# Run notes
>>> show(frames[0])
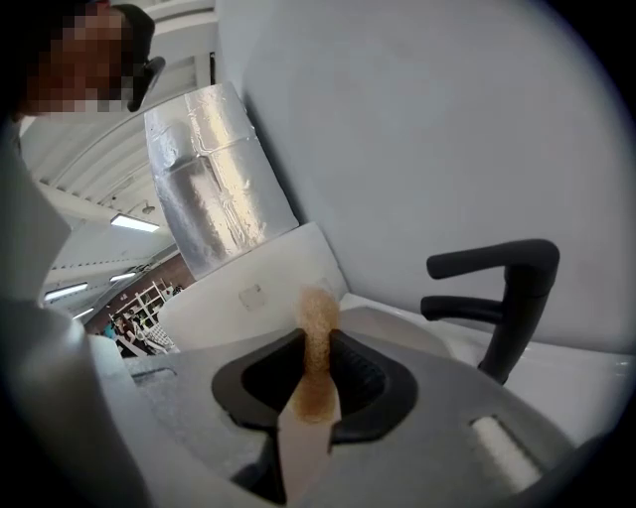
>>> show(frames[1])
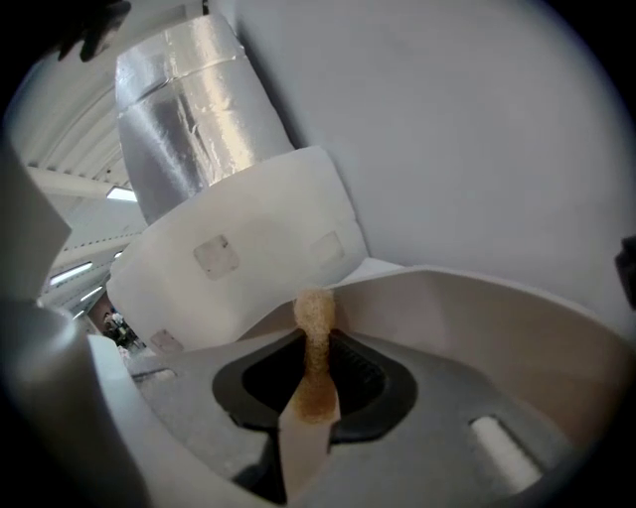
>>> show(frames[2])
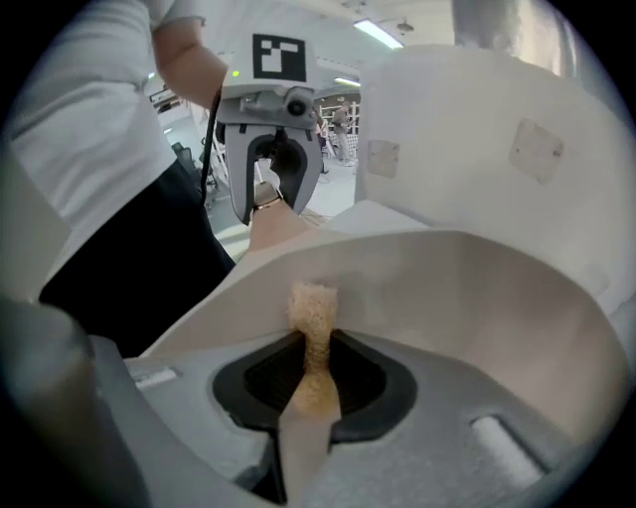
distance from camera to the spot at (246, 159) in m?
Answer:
Approx. 0.116 m.
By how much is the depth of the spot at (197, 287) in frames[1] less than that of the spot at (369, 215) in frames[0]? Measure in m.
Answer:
0.075 m.
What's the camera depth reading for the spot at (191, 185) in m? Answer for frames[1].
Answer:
Approx. 0.229 m.
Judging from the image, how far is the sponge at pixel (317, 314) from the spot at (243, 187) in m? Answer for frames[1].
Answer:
Approx. 0.216 m.
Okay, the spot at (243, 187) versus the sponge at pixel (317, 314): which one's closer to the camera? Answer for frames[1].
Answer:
The sponge at pixel (317, 314).
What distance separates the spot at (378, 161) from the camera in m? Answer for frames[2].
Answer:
Approx. 0.224 m.
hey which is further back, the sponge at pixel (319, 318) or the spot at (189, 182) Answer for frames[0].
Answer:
The spot at (189, 182).
